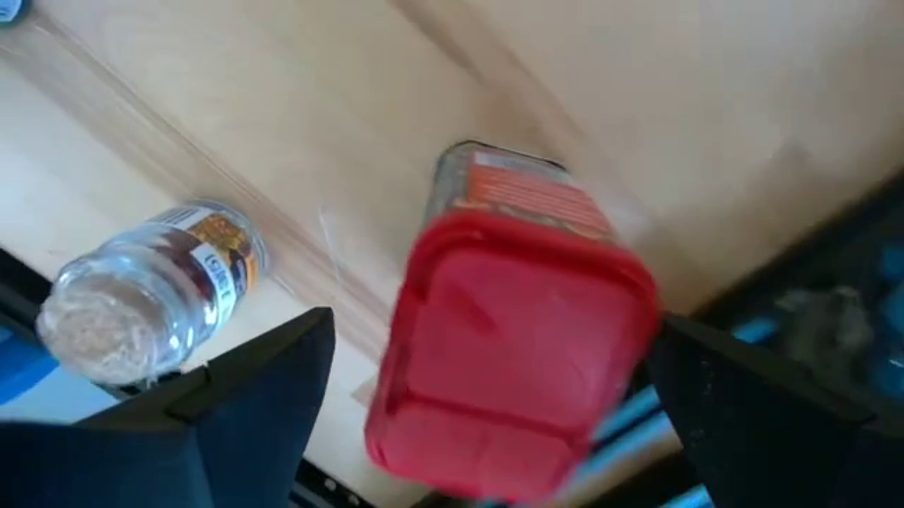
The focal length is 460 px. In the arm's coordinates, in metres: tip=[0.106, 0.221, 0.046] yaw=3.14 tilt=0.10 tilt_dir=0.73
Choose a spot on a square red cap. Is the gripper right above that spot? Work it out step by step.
Square red cap: pixel (514, 354)
Going straight down, the gripper lands at: (493, 328)
Gap right in the image: about 0.003 m
Gap up in the image: about 0.008 m (as if seen from straight overhead; perspective puts the point's pixel below the landing spot)
Image right, in the arm's axes = (cos(yaw), sin(yaw)) = (cos(3.14), sin(3.14)) = (-1.000, 0.002)
Image up, in the arm's axes = (-sin(yaw), cos(yaw)) = (-0.002, -1.000)
Move = gap right * image right + gap up * image up = 0.003 * (-1.000, 0.002) + 0.008 * (-0.002, -1.000) = (-0.003, -0.008) m
New position = tip + move = (0.106, 0.221) + (-0.003, -0.008) = (0.103, 0.213) m
Length of the move = sqrt((-0.003)^2 + (-0.008)^2) = 0.009 m
Lined up (within 0.02 m)? 0.009 < 0.02, so yes
